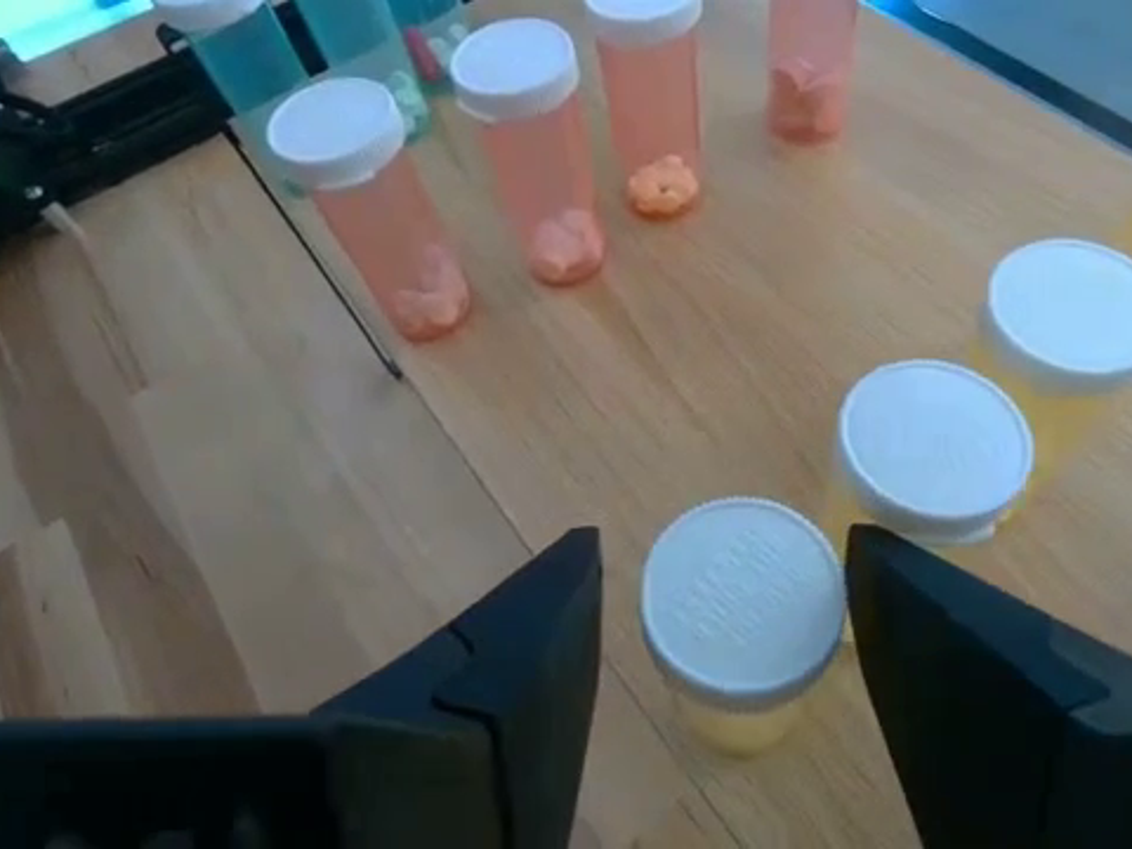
For my lab report, what is the width of the white cap at pixel column 746, row 602 in metres?
0.027
What's the z-distance of the white cap at pixel column 746, row 602 from the camera in metres?
0.101
How far are the yellow-orange medicine bottle at pixel column 935, row 449 and the white cap at pixel column 746, row 602 from each other in metres?
0.033
how far away is the yellow-orange medicine bottle at pixel column 935, row 449 from the camera in this shot
Answer in metres.
0.104
